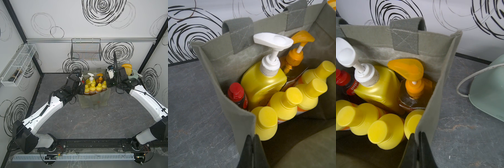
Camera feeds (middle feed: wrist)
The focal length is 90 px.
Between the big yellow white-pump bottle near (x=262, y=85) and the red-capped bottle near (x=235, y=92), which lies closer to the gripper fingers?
red-capped bottle

